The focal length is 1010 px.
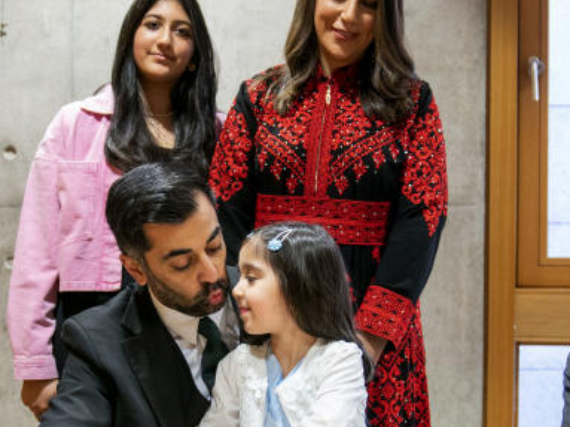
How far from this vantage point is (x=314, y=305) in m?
1.93

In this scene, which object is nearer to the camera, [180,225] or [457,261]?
[180,225]

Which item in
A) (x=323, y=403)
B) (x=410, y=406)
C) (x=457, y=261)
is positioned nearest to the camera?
(x=323, y=403)

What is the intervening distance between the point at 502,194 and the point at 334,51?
1207mm

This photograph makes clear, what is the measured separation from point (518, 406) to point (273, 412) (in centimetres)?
188

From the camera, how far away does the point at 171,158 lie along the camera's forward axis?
2672mm

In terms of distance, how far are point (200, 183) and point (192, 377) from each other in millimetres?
379

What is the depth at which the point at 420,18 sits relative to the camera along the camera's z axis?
11.5 ft

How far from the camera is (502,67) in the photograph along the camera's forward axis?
347cm

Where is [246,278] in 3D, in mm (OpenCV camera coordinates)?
(-76, 128, 1955)

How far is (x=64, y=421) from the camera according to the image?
5.92 ft

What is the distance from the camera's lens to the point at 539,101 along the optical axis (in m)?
3.59

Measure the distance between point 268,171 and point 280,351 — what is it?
0.63 m

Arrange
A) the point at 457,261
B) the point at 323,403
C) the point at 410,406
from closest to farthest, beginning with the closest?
the point at 323,403 → the point at 410,406 → the point at 457,261

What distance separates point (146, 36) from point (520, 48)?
4.84 feet

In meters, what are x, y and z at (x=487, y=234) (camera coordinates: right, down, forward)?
(0.69, 0.07, 3.48)

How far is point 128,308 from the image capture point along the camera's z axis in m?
1.95

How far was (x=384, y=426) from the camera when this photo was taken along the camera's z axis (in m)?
2.35

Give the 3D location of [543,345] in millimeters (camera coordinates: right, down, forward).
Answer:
(912, 469, 3561)

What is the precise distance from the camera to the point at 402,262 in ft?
7.90

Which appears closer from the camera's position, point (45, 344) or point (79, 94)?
point (45, 344)

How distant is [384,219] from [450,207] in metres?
1.04

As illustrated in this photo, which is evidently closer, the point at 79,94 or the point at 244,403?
the point at 244,403
